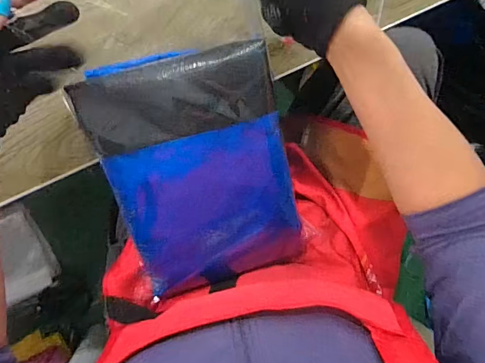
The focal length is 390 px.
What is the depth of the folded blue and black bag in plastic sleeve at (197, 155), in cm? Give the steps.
Edge pixels: (159, 54), (229, 277)
Physical span ~ 23.7 cm
Span in pixels = sqrt((229 - 159)**2 + (277 - 54)**2) = 234 px
Depth = focal length * physical span / span in pixels = 390 * 23.7 / 234 = 39.5 cm
